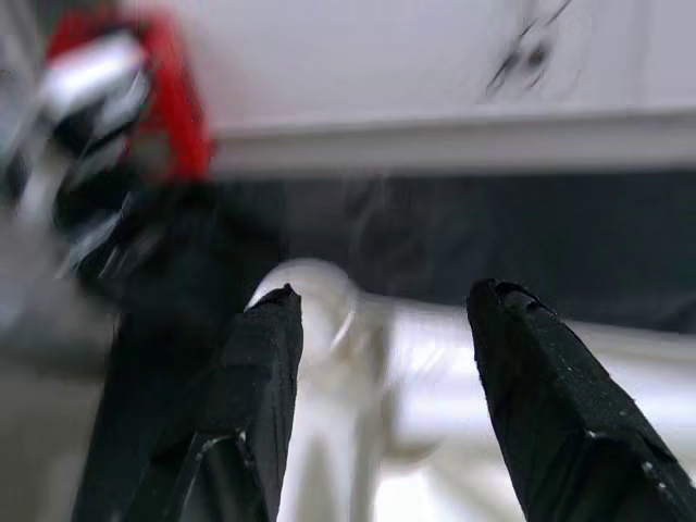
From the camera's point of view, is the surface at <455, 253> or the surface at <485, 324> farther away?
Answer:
That's the surface at <455, 253>.
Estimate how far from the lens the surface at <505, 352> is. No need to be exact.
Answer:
That's 8 centimeters.
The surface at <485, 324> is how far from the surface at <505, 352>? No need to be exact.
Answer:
My estimate is 1 centimeter.
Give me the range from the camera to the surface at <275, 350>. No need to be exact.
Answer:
I'd say 7 centimeters.
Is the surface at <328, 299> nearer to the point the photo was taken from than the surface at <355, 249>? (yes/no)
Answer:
yes
